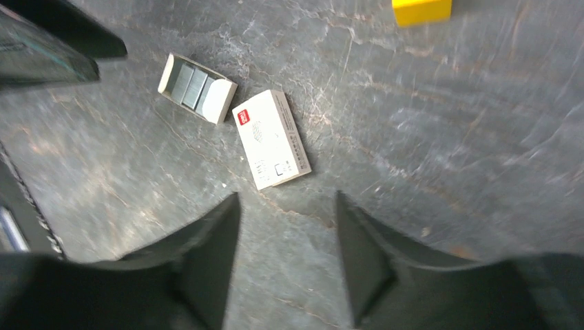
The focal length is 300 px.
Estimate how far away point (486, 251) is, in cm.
14.5
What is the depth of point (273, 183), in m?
0.18
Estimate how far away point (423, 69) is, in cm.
15.6
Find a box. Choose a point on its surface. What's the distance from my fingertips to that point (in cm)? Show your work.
Where the fingertips would meet: pixel (287, 199), depth ≈ 15.0 cm
Box: pixel (264, 120), depth ≈ 17.9 cm
Forward = object depth − fingertip depth = 17.9 − 15.0 = 2.9 cm
Right of the fingertips ≈ -1.4 cm
Down from the fingertips ≈ -4.4 cm
Total distance = √(forward² + right² + down²) = √(2.9² + (-1.4)² + (-4.4)²) = 5.5 cm
